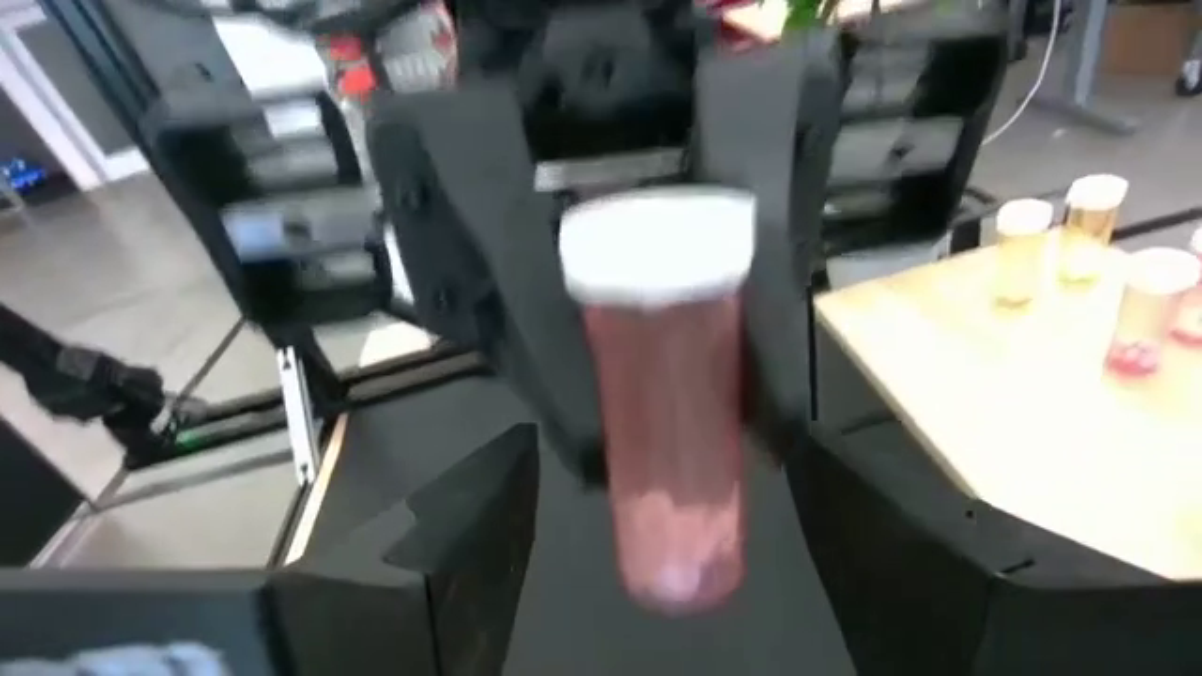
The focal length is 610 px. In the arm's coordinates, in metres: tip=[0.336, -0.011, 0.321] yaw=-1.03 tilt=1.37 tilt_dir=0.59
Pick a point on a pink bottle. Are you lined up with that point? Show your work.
Pink bottle: pixel (658, 245)
Going straight down, the gripper lands at: (662, 445)
Error right in the picture: about 0.007 m
Error up in the picture: about -0.004 m
Picture right, in the arm's axes = (cos(yaw), sin(yaw)) = (cos(-1.03), sin(-1.03)) = (0.515, -0.857)
Picture up, in the arm's axes = (-sin(yaw), cos(yaw)) = (0.857, 0.515)
Move = error right * picture right + error up * picture up = 0.007 * (0.515, -0.857) + (-0.004) * (0.857, 0.515) = (0.000, -0.008) m
New position = tip + move = (0.336, -0.011) + (0.000, -0.008) = (0.336, -0.019) m
Length of the move = sqrt(0.000^2 + (-0.008)^2) = 0.008 m
Lined up (within 0.02 m)? 0.008 < 0.02, so yes
